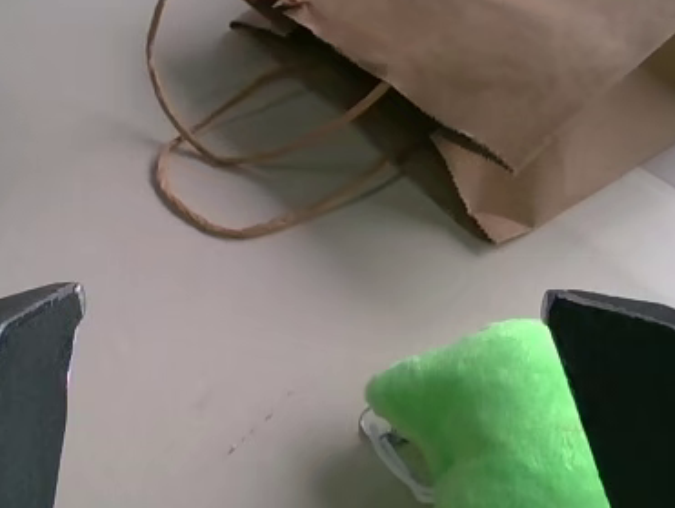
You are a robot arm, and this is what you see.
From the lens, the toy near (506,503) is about seventeen centimetres away.
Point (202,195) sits thirty-one centimetres from the camera.
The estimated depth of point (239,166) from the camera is thirty-two centimetres.
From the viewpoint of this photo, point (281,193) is thirty-one centimetres away.
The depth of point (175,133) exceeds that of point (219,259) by five centimetres.
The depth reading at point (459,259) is twenty-nine centimetres.
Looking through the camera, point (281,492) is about twenty-two centimetres away.
